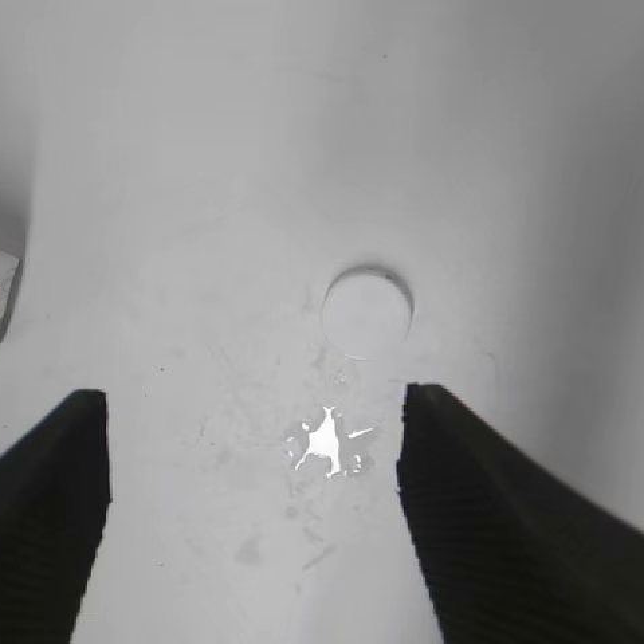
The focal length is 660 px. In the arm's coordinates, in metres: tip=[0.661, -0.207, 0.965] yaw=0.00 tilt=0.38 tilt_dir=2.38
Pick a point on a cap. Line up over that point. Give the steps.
Cap: pixel (368, 315)
Spot straight below the gripper: (359, 289)
Error right in the image ~ 0.004 m
Error up in the image ~ -0.011 m
Image right, in the arm's axes = (cos(yaw), sin(yaw)) = (cos(0.00), sin(0.00)) = (1.000, 0.000)
Image up, in the arm's axes = (-sin(yaw), cos(yaw)) = (0.000, 1.000)
Move = error right * image right + error up * image up = 0.004 * (1.000, 0.000) + (-0.011) * (0.000, 1.000) = (0.004, -0.011) m
Target = tip + move = (0.661, -0.207) + (0.004, -0.011) = (0.665, -0.218) m
Length of the move = sqrt(0.004**2 + (-0.011)**2) = 0.012 m
Lined up before the move (within 0.02 m)? 0.012 < 0.02, so yes
